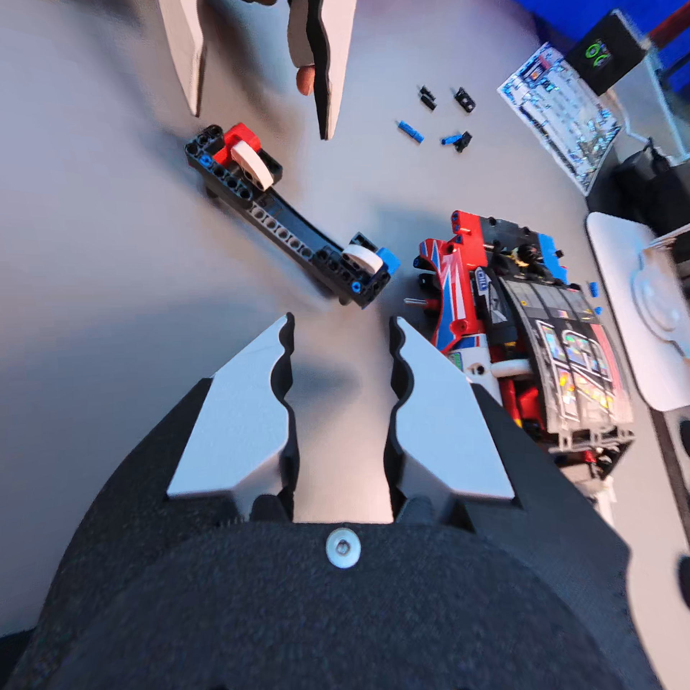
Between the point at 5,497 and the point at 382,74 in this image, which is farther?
the point at 382,74

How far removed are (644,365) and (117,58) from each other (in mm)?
496

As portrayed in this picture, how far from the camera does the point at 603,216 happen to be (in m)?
0.340

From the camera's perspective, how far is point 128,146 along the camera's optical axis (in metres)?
0.157

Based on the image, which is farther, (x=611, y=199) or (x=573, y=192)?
(x=611, y=199)

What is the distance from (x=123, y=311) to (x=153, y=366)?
0.030 meters

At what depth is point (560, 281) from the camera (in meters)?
0.187

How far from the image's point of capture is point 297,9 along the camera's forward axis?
0.167 meters

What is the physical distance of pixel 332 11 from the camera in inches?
5.72

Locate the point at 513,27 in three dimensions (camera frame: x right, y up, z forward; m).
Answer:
(0.217, 0.411, 0.375)

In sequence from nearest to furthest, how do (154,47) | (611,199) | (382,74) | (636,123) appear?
(154,47), (382,74), (611,199), (636,123)

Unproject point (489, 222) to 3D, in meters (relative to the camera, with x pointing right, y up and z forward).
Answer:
(0.093, 0.079, 0.187)

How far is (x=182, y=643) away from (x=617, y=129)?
65.0 centimetres

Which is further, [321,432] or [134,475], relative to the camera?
[321,432]

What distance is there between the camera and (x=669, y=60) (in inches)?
120.32

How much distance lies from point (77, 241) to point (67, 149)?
2.00 inches

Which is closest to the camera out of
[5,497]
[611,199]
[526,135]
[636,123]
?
[5,497]

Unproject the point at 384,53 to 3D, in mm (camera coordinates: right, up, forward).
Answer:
(35, 263, 261)

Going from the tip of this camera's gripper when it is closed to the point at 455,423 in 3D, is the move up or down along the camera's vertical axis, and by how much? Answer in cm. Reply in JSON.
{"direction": "down", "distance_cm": 3.5}

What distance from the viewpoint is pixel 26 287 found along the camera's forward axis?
0.127m

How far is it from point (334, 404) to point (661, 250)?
1.451ft

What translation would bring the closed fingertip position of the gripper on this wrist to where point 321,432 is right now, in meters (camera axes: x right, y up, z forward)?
(-0.013, -0.063, 0.009)

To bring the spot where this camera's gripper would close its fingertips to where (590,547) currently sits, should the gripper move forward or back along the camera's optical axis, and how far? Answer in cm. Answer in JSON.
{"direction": "back", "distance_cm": 9.9}

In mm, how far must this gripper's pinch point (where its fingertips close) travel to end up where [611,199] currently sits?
436

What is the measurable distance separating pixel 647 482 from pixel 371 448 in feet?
0.914

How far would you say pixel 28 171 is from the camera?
0.137 m

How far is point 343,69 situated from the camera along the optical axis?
0.523ft
